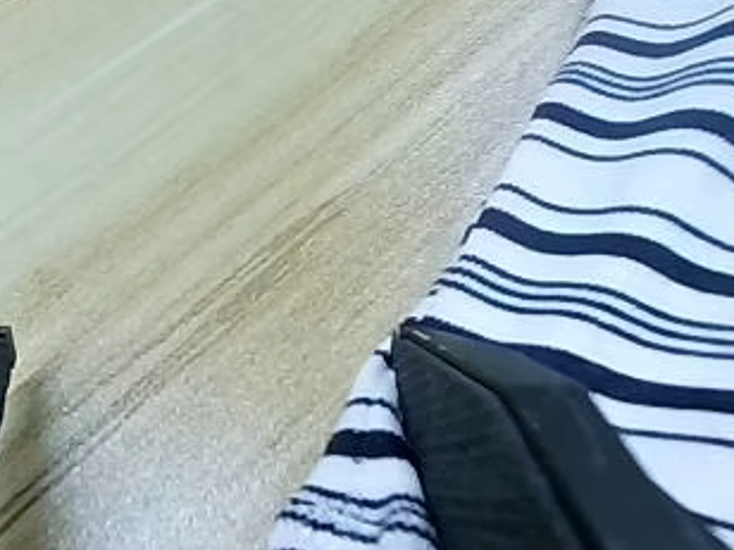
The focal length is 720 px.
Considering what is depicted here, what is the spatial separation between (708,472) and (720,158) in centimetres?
5.1

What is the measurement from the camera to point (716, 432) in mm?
98

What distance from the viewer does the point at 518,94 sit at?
140mm

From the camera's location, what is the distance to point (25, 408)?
9.9cm

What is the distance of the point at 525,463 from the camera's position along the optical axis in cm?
6.6

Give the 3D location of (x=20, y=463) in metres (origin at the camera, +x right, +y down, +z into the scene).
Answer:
(-0.049, 0.027, 0.095)

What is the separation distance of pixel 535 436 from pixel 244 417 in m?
0.048

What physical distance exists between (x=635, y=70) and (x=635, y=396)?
0.064 m

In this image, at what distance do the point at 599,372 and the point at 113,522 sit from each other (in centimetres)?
6.9

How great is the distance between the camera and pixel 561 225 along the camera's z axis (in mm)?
120

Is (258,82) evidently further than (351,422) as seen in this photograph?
Yes

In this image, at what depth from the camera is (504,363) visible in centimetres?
7.9

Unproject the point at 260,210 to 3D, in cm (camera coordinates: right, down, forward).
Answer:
(-1.8, -1.1, 12.2)

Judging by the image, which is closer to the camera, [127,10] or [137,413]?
[137,413]

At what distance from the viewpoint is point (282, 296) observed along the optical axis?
0.114 metres

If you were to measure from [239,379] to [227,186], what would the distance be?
0.037m

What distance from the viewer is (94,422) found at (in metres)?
0.099

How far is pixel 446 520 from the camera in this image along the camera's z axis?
7.8 centimetres

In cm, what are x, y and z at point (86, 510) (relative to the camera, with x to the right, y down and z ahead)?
(-3.8, 3.2, 9.2)

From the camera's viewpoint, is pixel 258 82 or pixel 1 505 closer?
pixel 1 505

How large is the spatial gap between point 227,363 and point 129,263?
0.025 m
